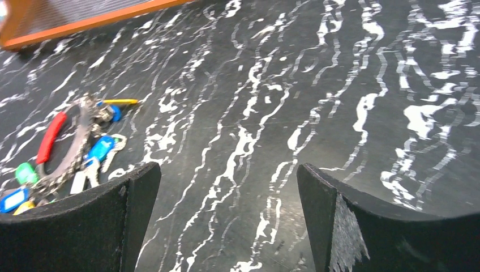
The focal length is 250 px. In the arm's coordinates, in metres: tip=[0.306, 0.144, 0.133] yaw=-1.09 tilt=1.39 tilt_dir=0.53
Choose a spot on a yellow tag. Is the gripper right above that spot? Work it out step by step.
Yellow tag: pixel (112, 101)
Going straight down, the gripper lands at: (260, 210)
Gap right in the picture ≈ -0.204 m
Gap up in the picture ≈ 0.162 m
Picture right, in the arm's axes = (cos(yaw), sin(yaw)) = (cos(-1.09), sin(-1.09)) = (0.462, -0.887)
Picture up, in the arm's axes = (-sin(yaw), cos(yaw)) = (0.887, 0.462)
Move = gap right × picture right + gap up × picture up = -0.204 × (0.462, -0.887) + 0.162 × (0.887, 0.462) = (0.049, 0.256) m
Target = tip + move = (0.306, 0.144) + (0.049, 0.256) = (0.355, 0.400) m
Distance to move = √(0.049² + 0.256²) = 0.261 m
Lined up (within 0.02 m)? 0.261 ≥ 0.02, so no
